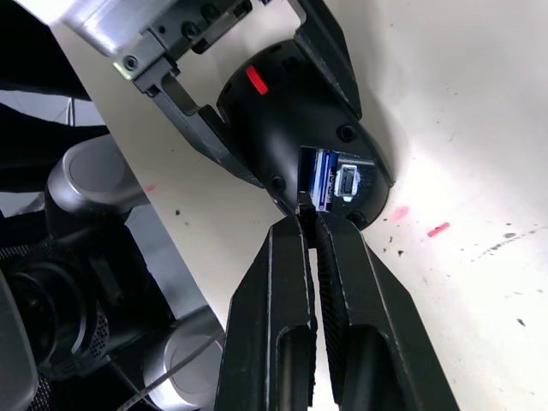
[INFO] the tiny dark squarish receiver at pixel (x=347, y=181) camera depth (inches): 6.3
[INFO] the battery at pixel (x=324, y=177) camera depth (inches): 6.3
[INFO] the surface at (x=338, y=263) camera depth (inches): 2.8
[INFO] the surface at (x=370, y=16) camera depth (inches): 6.7
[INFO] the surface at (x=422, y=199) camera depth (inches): 6.6
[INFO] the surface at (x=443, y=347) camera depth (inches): 6.6
